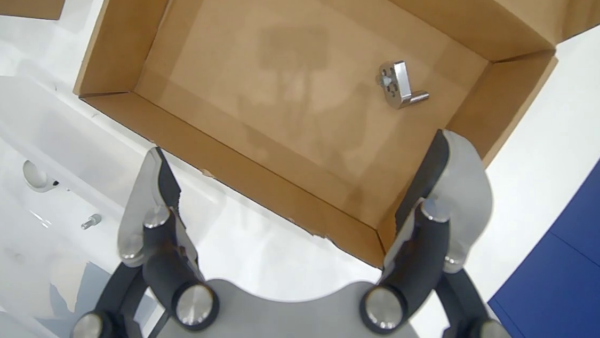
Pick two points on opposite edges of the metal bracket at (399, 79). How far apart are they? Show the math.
Physical span ≈ 4.1 cm
Edges: (391, 63), (411, 104)
Span in the image = √((411 - 391)² + (104 - 63)²) = 46 px
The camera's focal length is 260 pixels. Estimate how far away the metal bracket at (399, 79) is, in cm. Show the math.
Distance = focal length · physical span / span in the image = 260 · 4.1 / 46 = 23.2 cm
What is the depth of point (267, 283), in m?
0.303
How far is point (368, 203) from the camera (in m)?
0.269
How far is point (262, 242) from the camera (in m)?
0.294
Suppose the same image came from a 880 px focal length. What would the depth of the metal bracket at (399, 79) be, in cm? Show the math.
Distance = focal length · physical span / span in the image = 880 · 4.1 / 46 = 78.4 cm
